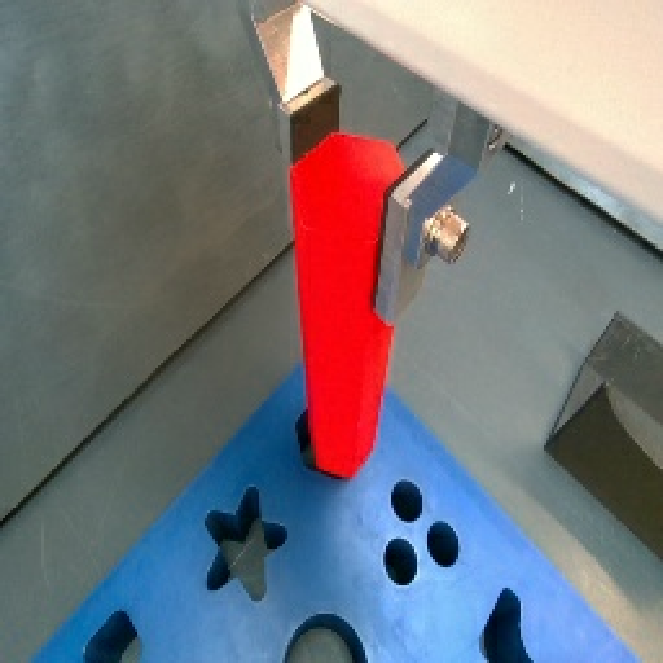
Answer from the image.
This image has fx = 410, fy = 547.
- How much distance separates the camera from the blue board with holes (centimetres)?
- 23.9 centimetres
